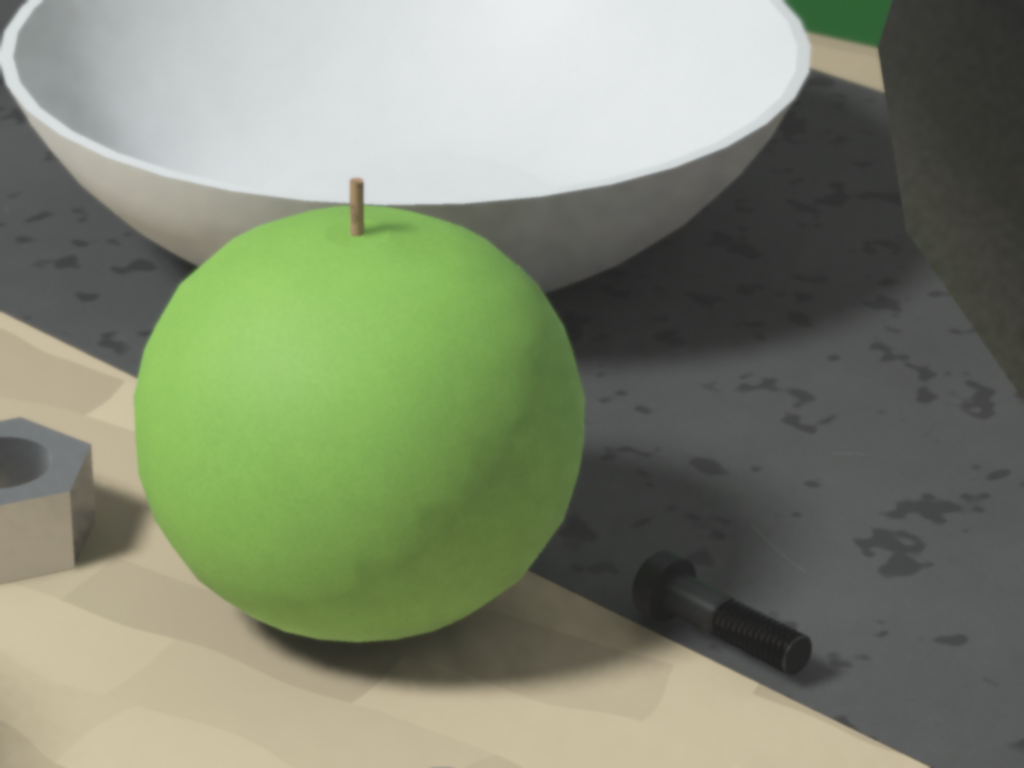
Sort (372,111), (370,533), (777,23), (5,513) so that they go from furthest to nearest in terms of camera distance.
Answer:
(372,111) → (777,23) → (5,513) → (370,533)

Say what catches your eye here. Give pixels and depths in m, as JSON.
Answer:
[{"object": "bolt", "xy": [716, 613], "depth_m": 0.561}]

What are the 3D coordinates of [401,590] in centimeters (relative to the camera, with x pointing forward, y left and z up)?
(53.5, 1.9, -3.6)

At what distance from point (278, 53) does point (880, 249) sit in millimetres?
159

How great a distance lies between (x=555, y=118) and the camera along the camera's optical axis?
75.9 centimetres

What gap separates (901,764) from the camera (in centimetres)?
53.4

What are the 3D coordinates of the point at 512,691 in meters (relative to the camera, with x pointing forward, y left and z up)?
(0.553, 0.000, -0.055)

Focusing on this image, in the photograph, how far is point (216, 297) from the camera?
53.9 cm

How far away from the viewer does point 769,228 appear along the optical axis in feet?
2.389

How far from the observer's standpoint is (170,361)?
54.0cm

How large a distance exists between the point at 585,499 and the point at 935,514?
0.069m

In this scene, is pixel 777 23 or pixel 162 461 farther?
pixel 777 23

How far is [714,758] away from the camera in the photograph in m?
0.535

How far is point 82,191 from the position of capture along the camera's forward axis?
74.3cm

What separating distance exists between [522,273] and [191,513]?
2.91 inches

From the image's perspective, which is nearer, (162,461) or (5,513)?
(162,461)

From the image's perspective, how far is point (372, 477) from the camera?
523 mm

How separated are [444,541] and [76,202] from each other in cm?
23.6
